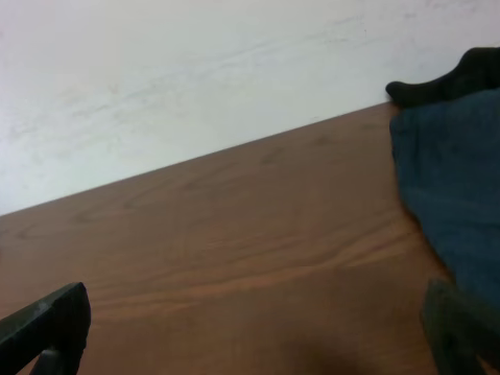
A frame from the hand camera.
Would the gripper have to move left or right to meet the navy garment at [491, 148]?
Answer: right
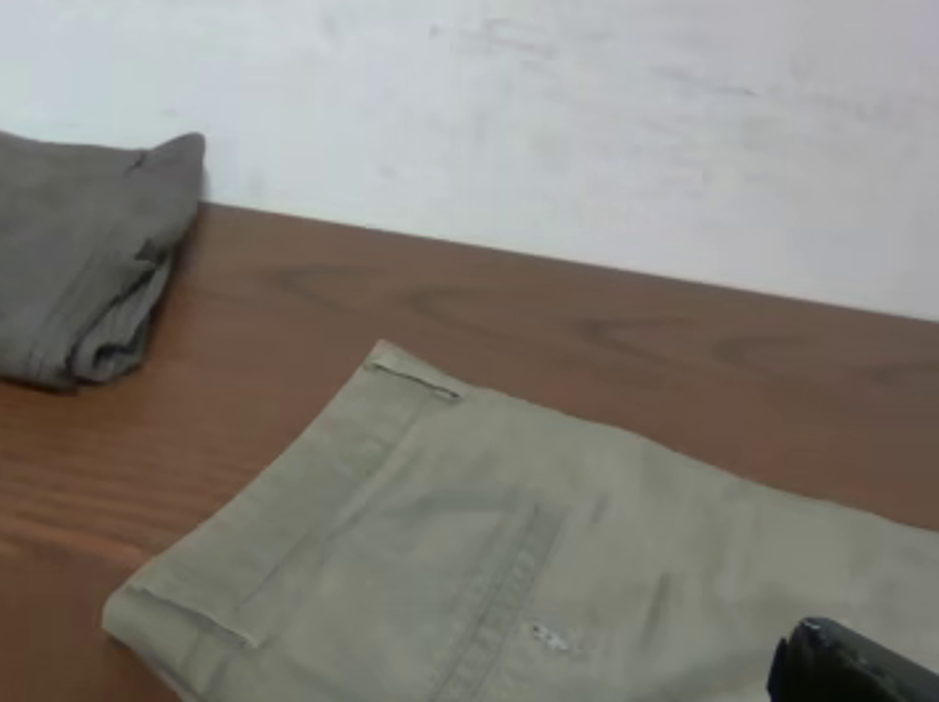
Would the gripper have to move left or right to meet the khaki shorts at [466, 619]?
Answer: right
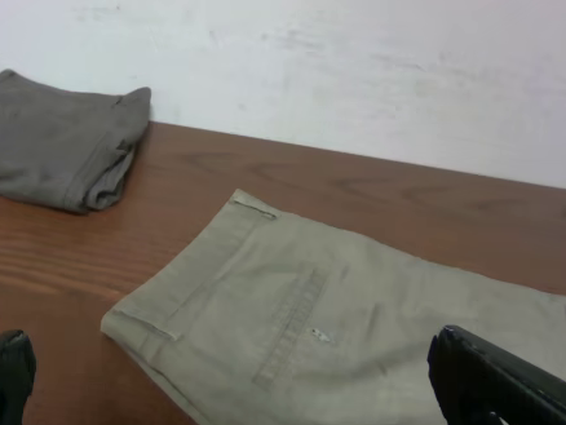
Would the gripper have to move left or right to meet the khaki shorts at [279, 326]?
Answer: right
